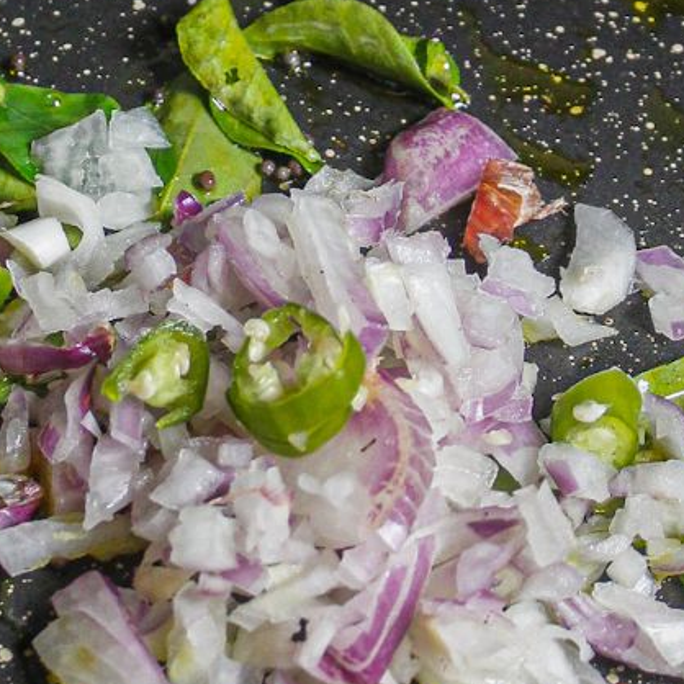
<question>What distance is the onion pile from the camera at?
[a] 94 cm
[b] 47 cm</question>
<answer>[b] 47 cm</answer>
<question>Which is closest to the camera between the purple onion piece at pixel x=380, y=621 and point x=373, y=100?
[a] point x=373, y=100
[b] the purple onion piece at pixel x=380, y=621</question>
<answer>[b] the purple onion piece at pixel x=380, y=621</answer>
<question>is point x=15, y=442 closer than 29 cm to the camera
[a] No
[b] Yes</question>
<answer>[a] No</answer>
